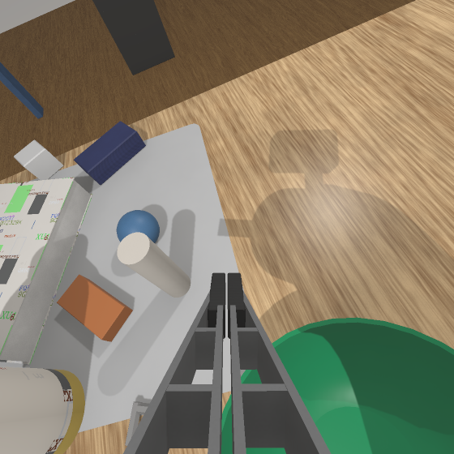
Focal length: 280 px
Question: Is my end effector aligned on the cylinder near <152, 264> inside 4 centimeters?
Answer: no

Question: Tool tip moves 40 centimeters along its heading. Still short of the cube near <38, 160> afterwards?
Answer: no

Question: How far should I advance the hand so its fingertips are level with the ball near <138, 224>, in cm? Leave out the unit.
Answer: 13.5

Question: Which of the two, the spot at pixel <18, 383> or the book near <34, 257>, is closer to the fingers of the gripper?
Answer: spot at pixel <18, 383>

Question: in my own camera frame should I move up or down so I'm pointing straight at the block near <95, 308>
Answer: down

Question: Horizontal alignment with the block near <110, 152> requires moving which way, left or right?
Answer: left

Question: In the wrist camera's image, what's the vertical gap between the cube near <38, 160> and the gripper's pointing direction, in cm?
Answer: 6.1 up

Question: Tell me the end-effector-frame translation to the spot at pixel <89, 162>. Answer in cm.
Answer: 17.2 to the left, 5.9 up and 23.1 forward

